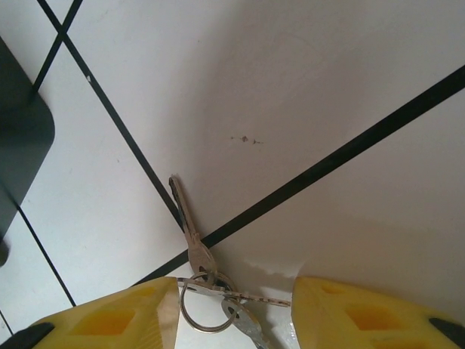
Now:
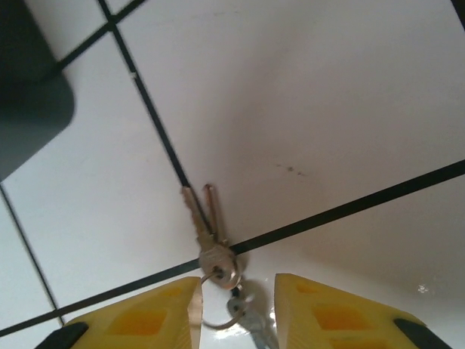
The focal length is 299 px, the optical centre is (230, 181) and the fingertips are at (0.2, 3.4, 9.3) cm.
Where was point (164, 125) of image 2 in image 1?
[124, 121]
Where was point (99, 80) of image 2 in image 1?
[65, 92]
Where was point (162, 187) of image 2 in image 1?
[135, 185]
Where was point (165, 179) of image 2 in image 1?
[136, 176]
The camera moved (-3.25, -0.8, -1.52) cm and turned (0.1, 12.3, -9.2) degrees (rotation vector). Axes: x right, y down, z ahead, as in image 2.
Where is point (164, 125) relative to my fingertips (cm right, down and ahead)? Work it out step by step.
Same point in image 1: (124, 121)
Lens distortion: small
Corrected for the turn = (124, 121) rotated by (-0.1, -12.3, 9.2) degrees = (58, 92)
Parallax in x = 58 - 164 = -106 px
Pixels from centre = 58 - 230 = -172 px
Depth = (focal length * move right - pixels from centre * move ahead) / parallax = (299 * (-3.25) - (-172) * (-1.52)) / (-106) = (-971.75 - 261.44) / (-106) = -1233.19 / (-106) = 11.6 cm
Right of the camera = (x - centre x) * depth / focal length = (164 - 230) * 11.6 / 299 = -2.6 cm
Down from the camera = (y - centre y) * depth / focal length = (125 - 181) * 11.6 / 299 = -2.2 cm
Offset = (right, down, depth) - fingertips = (-2.6, -2.2, 11.6) - (0.2, 3.4, 9.3) = (-2.8, -5.6, 2.3) cm
Between the fingers? no
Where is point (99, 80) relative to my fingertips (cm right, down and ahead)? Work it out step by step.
Same point in image 1: (65, 92)
Lens distortion: small
Corrected for the turn = (65, 92) rotated by (-0.1, -12.3, 9.2) degrees = (-11, 44)
Parallax in x = -11 - 99 = -110 px
Pixels from centre = -11 - 230 = -241 px
Depth = (focal length * move right - pixels from centre * move ahead) / parallax = (299 * (-3.25) - (-241) * (-1.52)) / (-110) = (-971.75 - 366.32) / (-110) = -1338.07 / (-110) = 12.2 cm
Right of the camera = (x - centre x) * depth / focal length = (99 - 230) * 12.2 / 299 = -5.3 cm
Down from the camera = (y - centre y) * depth / focal length = (80 - 181) * 12.2 / 299 = -4.1 cm
Offset = (right, down, depth) - fingertips = (-5.3, -4.1, 12.2) - (0.2, 3.4, 9.3) = (-5.5, -7.5, 2.9) cm
Between the fingers? no
